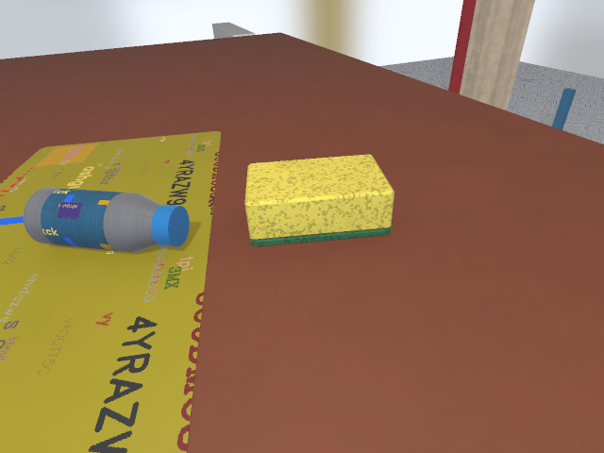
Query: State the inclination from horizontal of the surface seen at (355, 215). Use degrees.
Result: 90
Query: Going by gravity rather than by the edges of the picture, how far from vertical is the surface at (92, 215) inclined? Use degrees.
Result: 43
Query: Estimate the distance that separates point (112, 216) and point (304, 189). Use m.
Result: 0.136
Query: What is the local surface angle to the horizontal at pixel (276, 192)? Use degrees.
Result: 0
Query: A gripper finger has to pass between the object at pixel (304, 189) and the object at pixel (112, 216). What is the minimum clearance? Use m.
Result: 0.045
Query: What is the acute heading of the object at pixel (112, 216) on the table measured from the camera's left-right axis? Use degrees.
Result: 12
